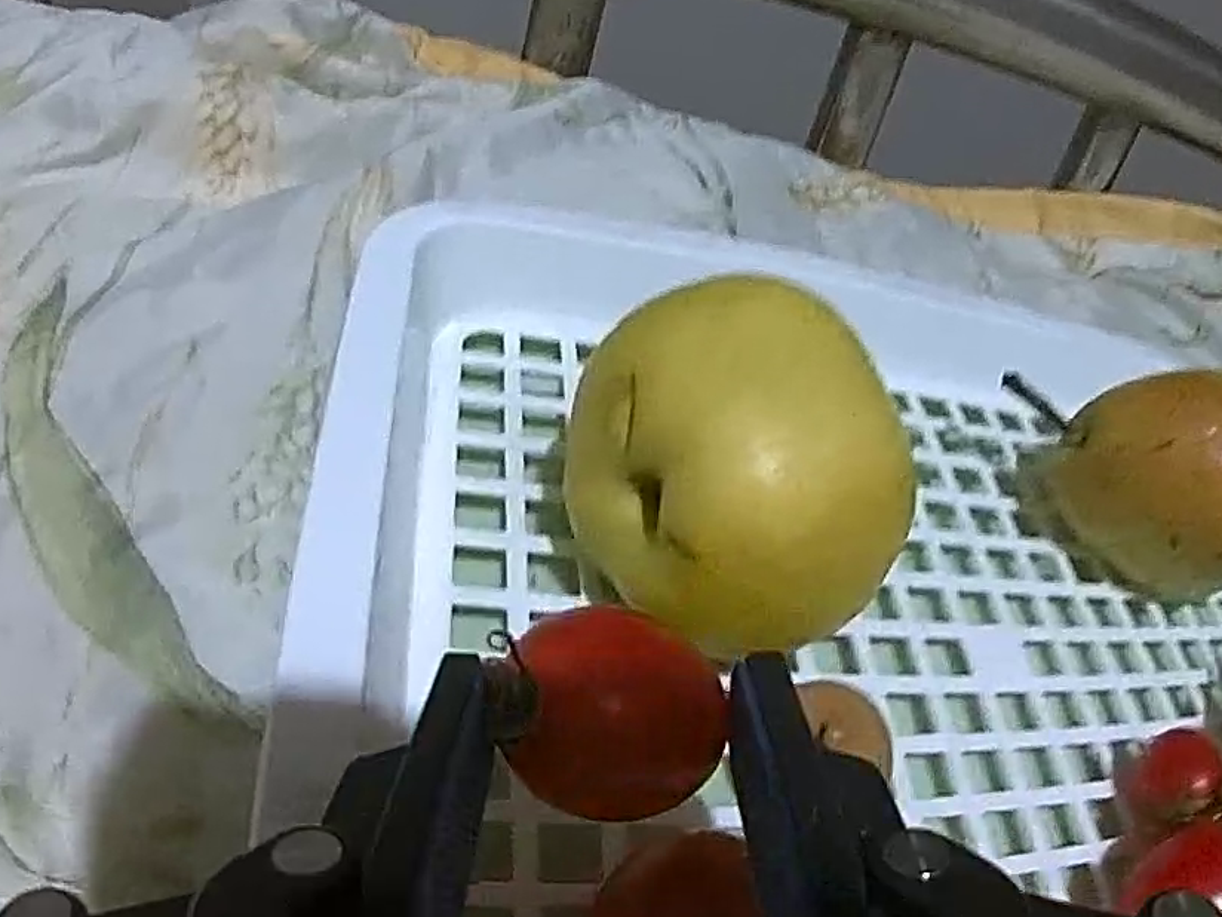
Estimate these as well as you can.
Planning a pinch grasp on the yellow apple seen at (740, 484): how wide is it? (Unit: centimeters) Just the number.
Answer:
6.3
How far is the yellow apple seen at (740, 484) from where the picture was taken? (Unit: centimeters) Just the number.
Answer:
14.6
